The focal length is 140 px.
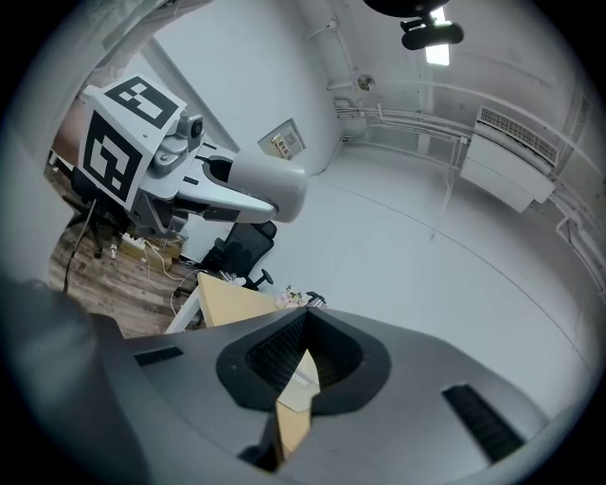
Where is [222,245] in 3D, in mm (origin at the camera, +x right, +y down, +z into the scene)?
(-638, 51, 1002)

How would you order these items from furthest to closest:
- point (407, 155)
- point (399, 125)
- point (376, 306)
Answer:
point (407, 155)
point (399, 125)
point (376, 306)

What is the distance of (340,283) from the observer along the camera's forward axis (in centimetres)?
118.4

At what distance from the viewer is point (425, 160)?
131.4 centimetres

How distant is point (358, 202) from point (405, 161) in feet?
2.99

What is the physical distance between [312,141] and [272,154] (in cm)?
61.6

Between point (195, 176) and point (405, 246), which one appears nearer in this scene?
point (195, 176)

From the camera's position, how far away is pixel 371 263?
1156 mm

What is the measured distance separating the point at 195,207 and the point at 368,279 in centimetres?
123.1

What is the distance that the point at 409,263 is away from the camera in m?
1.02

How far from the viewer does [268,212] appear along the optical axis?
0.15 metres

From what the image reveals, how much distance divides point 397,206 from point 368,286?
0.85m

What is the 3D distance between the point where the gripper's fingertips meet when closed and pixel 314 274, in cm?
124.8

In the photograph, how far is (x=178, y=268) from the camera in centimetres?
117.1

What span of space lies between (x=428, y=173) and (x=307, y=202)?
154.2cm

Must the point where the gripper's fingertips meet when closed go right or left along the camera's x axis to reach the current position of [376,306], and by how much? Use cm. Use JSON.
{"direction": "right", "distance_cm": 55.6}

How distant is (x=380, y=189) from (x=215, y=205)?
171.8 centimetres

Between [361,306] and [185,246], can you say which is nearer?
[361,306]

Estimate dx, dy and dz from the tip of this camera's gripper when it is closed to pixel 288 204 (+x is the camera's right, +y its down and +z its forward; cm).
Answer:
(-1.4, -9.5, 6.2)

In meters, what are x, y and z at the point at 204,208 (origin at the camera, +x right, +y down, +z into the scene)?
(-0.095, -0.028, 0.117)

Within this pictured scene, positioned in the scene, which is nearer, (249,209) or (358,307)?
(249,209)

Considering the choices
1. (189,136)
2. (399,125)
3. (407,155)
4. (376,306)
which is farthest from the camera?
(407,155)

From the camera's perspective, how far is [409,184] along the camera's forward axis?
4.378 feet

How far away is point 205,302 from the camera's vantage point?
39.1cm

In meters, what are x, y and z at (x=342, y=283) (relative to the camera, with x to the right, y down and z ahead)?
(0.316, 0.384, 1.179)

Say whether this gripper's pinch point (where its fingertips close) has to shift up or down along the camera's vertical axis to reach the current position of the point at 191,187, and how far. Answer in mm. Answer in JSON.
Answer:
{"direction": "up", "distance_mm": 98}

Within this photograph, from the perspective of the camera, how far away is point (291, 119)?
1361 millimetres
